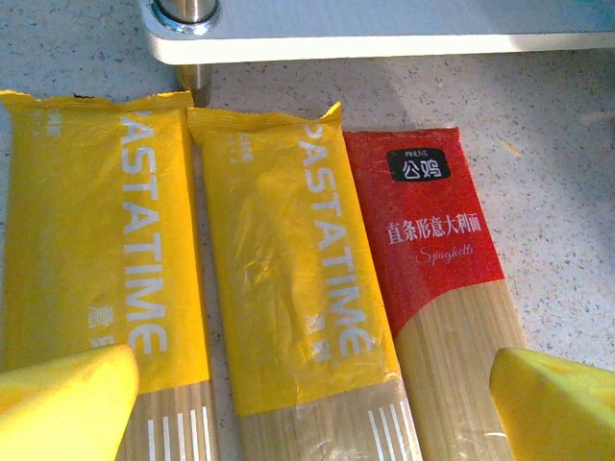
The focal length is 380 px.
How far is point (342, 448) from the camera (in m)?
0.166
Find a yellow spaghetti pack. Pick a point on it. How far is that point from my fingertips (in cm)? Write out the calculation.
Where the fingertips would meet: at (312, 367), depth ≈ 9.3 cm
Yellow spaghetti pack: at (319, 394), depth ≈ 17.1 cm
Ahead = object depth - fingertip depth = 17.1 - 9.3 = 7.8 cm
Right of the fingertips ≈ 0.4 cm
Down from the fingertips ≈ 4.1 cm
Straight-line distance = sqrt(ahead^2 + right^2 + down^2) = sqrt(7.8^2 + 0.4^2 + 4.1^2) = 8.8 cm
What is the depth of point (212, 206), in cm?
19.2
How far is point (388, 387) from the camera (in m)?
0.180
